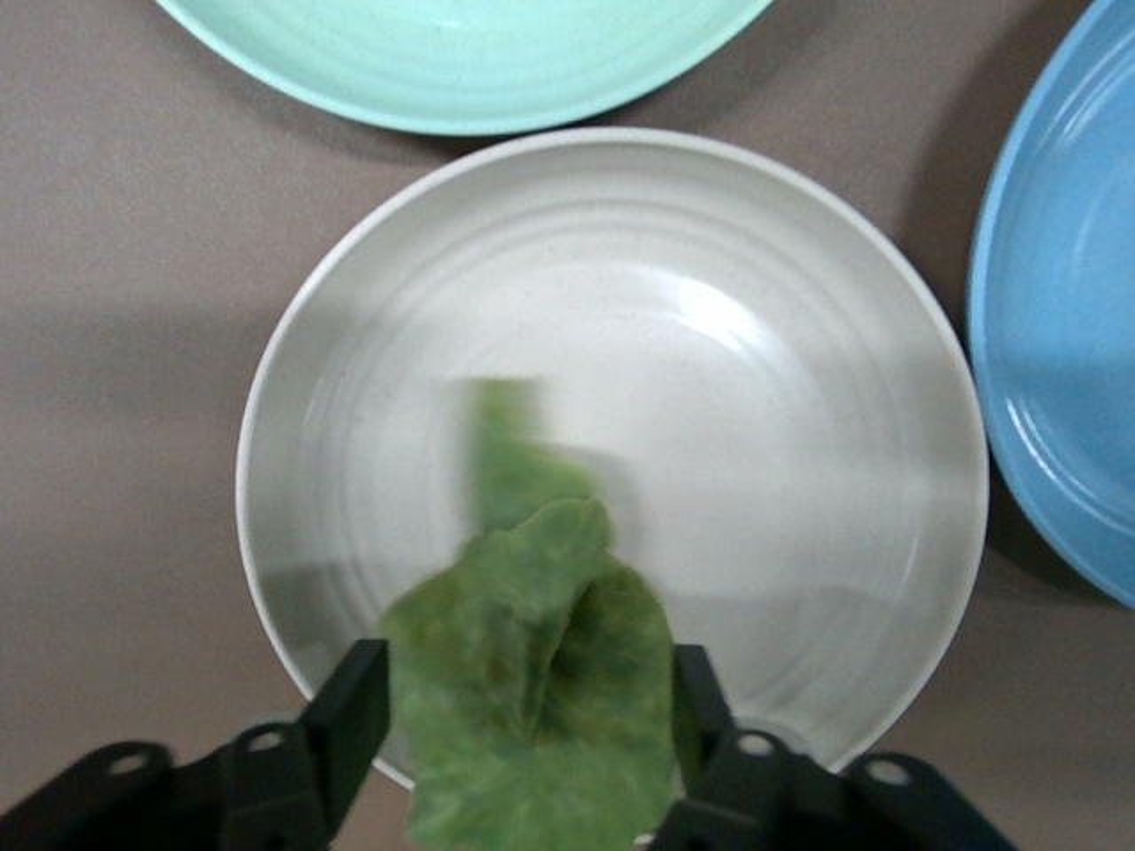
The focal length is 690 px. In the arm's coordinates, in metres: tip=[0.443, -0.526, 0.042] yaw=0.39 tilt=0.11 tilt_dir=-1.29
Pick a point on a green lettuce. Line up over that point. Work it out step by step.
Green lettuce: pixel (534, 711)
Spot straight below the gripper: (529, 692)
Error right in the picture ≈ 0.002 m
Error up in the picture ≈ 0.003 m
Picture right, in the arm's axes = (cos(yaw), sin(yaw)) = (cos(0.39), sin(0.39)) = (0.925, 0.380)
Picture up, in the arm's axes = (-sin(yaw), cos(yaw)) = (-0.380, 0.925)
Move = error right · picture right + error up · picture up = 0.002 · (0.925, 0.380) + 0.003 · (-0.380, 0.925) = (0.001, 0.004) m
New position = tip + move = (0.443, -0.526) + (0.001, 0.004) = (0.444, -0.522) m
Distance to move = √(0.001² + 0.004²) = 0.004 m
Lined up already (within 0.02 m)? 0.004 < 0.02, so yes
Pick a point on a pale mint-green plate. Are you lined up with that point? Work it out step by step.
Pale mint-green plate: pixel (463, 54)
Spot straight below the gripper: (529, 692)
Error right in the picture ≈ -0.014 m
Error up in the picture ≈ 0.152 m
Picture right, in the arm's axes = (cos(yaw), sin(yaw)) = (cos(0.39), sin(0.39)) = (0.925, 0.380)
Picture up, in the arm's axes = (-sin(yaw), cos(yaw)) = (-0.380, 0.925)
Move = error right · picture right + error up · picture up = -0.014 · (0.925, 0.380) + 0.152 · (-0.380, 0.925) = (-0.071, 0.135) m
New position = tip + move = (0.443, -0.526) + (-0.071, 0.135) = (0.372, -0.391) m
Distance to move = √((-0.071)² + 0.135²) = 0.153 m
Lined up (within 0.02 m)? 0.153 ≥ 0.02, so no
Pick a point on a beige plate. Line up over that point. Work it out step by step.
Beige plate: pixel (763, 445)
Spot straight below the gripper: (529, 692)
Error right in the picture ≈ 0.064 m
Error up in the picture ≈ 0.050 m
Picture right, in the arm's axes = (cos(yaw), sin(yaw)) = (cos(0.39), sin(0.39)) = (0.925, 0.380)
Picture up, in the arm's axes = (-sin(yaw), cos(yaw)) = (-0.380, 0.925)
Move = error right · picture right + error up · picture up = 0.064 · (0.925, 0.380) + 0.050 · (-0.380, 0.925) = (0.040, 0.071) m
New position = tip + move = (0.443, -0.526) + (0.040, 0.071) = (0.483, -0.455) m
Distance to move = √(0.040² + 0.071²) = 0.081 m
Lined up already (within 0.02 m)? 0.081 ≥ 0.02, so no
